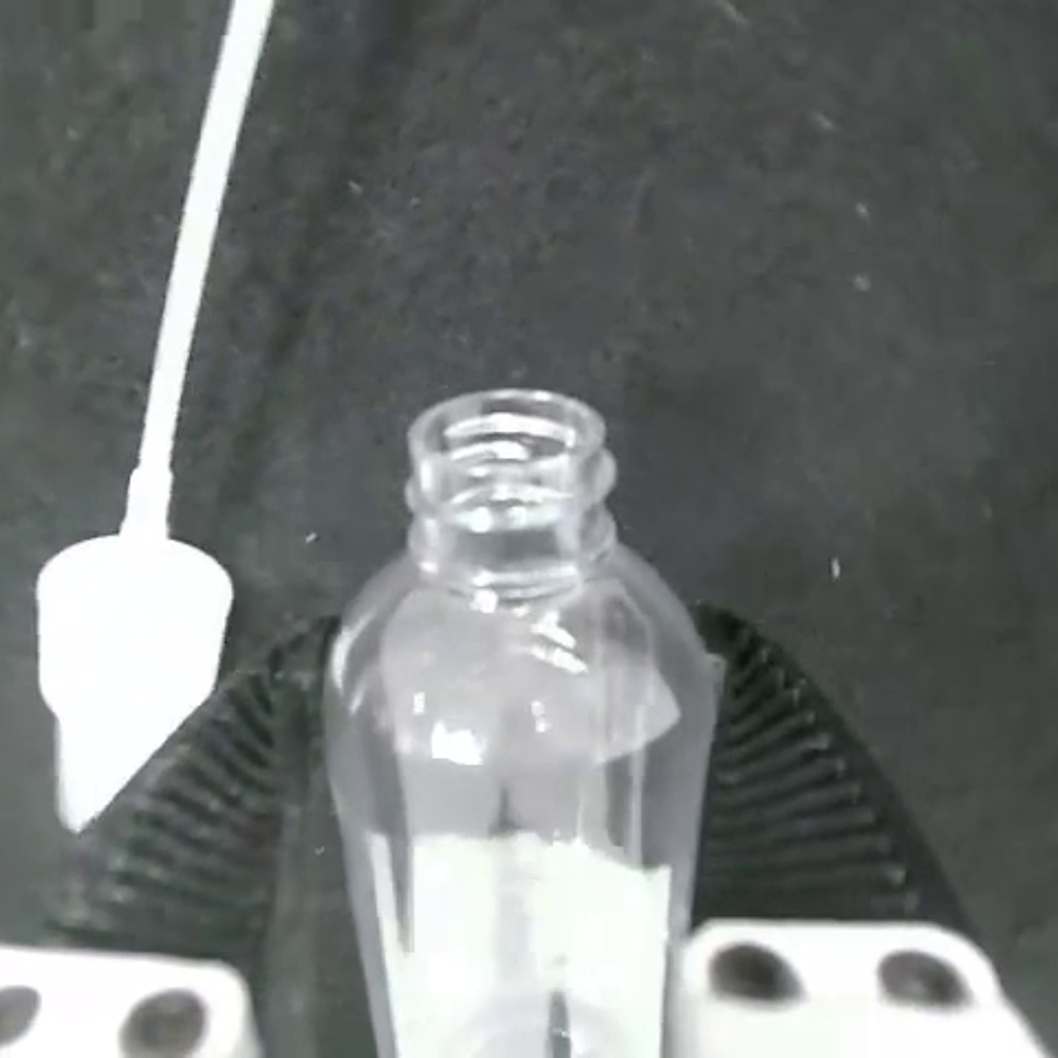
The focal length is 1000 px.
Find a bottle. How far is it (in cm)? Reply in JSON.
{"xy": [486, 721], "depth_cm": 11.0}
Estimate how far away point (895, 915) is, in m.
0.084
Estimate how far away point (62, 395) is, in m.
0.130
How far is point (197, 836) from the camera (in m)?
0.094
